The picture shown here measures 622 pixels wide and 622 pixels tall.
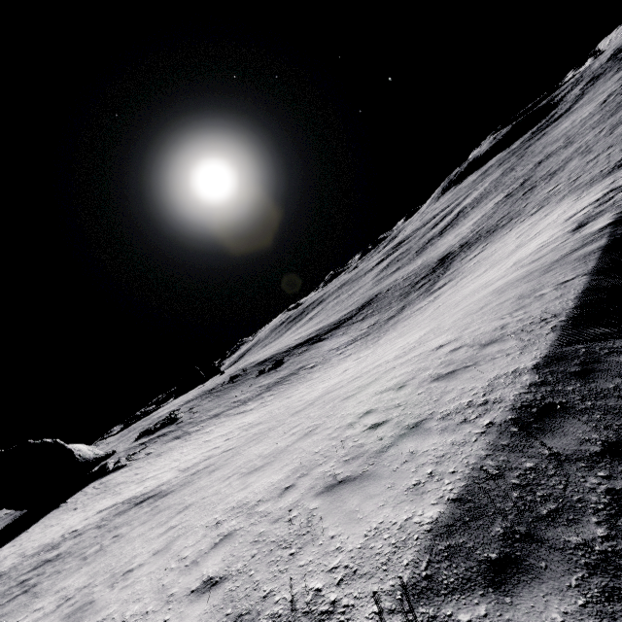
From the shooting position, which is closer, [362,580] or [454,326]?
[362,580]

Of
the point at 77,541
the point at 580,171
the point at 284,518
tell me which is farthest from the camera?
the point at 580,171

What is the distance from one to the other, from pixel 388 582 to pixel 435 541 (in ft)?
2.25

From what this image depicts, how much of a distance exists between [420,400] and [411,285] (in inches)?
1516

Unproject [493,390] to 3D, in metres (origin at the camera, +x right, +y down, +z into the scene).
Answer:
(3.55, 1.54, 6.05)

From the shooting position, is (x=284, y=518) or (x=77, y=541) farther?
(x=77, y=541)

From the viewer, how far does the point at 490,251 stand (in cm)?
3100

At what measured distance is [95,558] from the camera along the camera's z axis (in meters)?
9.06

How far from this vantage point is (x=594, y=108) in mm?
57625

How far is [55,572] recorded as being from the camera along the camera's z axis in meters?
9.79

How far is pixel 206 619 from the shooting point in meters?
3.96

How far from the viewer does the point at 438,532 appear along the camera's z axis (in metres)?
3.55

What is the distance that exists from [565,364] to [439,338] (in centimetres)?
617

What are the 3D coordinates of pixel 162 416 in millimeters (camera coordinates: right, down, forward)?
(-20671, 14707, 43375)

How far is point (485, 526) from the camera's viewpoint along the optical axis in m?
3.47

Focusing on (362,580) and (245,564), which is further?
(245,564)

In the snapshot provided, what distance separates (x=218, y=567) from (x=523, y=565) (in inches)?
169

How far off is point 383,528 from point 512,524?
1467mm

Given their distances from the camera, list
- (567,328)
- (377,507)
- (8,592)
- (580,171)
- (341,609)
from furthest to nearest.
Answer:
(580,171), (8,592), (567,328), (377,507), (341,609)

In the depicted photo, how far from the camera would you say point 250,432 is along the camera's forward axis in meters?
16.6

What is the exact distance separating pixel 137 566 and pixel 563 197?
3902cm

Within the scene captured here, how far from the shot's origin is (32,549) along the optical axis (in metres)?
15.0

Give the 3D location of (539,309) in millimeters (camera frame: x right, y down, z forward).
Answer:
(6813, -43, 9258)
